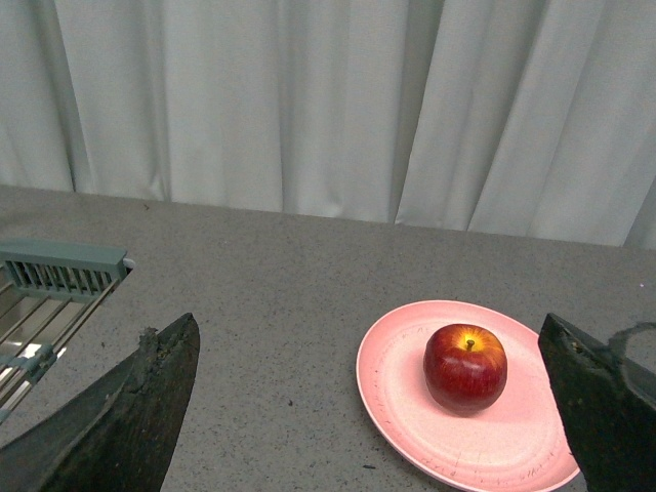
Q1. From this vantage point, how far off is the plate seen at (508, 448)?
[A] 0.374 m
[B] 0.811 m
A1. [A]

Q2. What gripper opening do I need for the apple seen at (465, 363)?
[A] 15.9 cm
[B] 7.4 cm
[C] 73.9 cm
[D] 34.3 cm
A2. [B]

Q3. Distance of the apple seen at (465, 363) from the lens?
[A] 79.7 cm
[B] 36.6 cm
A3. [B]

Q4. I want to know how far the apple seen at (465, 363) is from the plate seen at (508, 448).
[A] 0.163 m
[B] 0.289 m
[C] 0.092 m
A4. [C]

